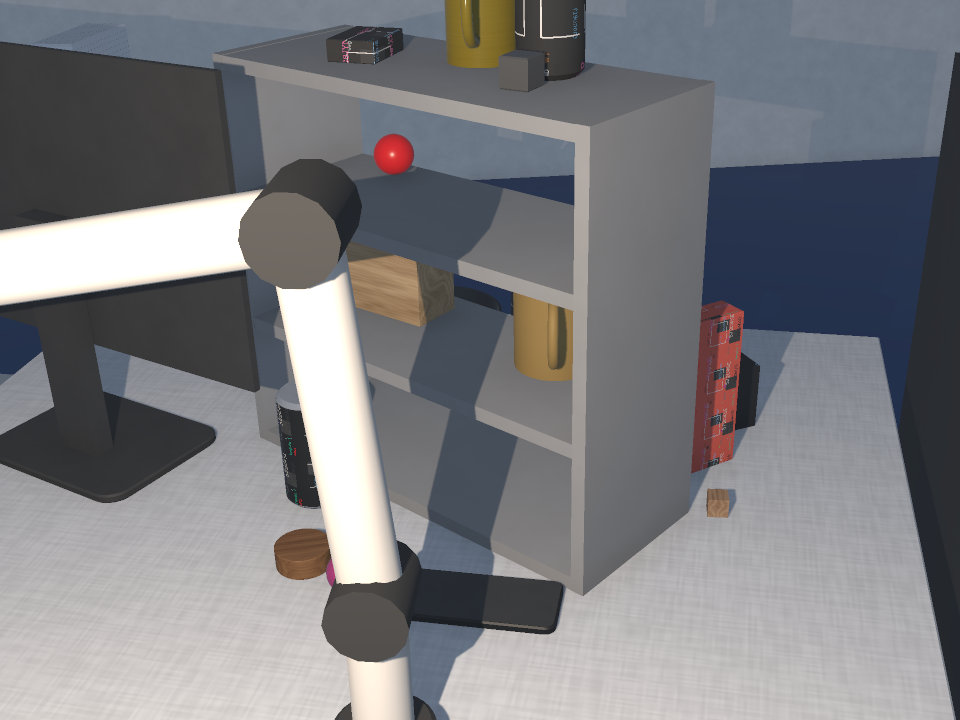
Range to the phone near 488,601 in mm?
1057mm
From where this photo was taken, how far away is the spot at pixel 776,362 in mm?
1485mm
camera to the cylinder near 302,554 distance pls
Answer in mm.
1106mm
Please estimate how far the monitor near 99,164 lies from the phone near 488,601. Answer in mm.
560mm
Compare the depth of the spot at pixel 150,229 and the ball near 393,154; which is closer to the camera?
the spot at pixel 150,229
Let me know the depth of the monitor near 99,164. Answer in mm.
1145mm
